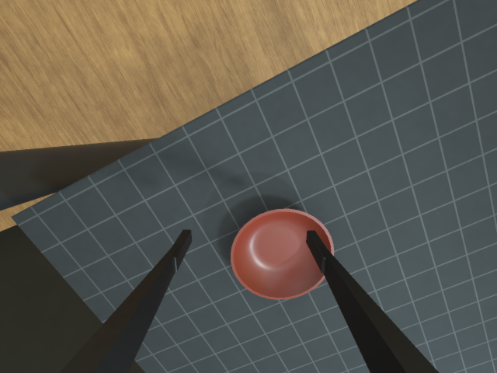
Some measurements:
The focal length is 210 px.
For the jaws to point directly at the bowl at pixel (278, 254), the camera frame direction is down.
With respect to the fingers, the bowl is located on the right.
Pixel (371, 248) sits 179 millimetres from the gripper's fingertips.
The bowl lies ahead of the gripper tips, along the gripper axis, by 78 millimetres.
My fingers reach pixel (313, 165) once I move 68 millimetres right, 37 millimetres up and 83 millimetres forward.
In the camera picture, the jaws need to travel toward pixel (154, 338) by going down.
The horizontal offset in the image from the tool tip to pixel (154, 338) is 126 millimetres left.
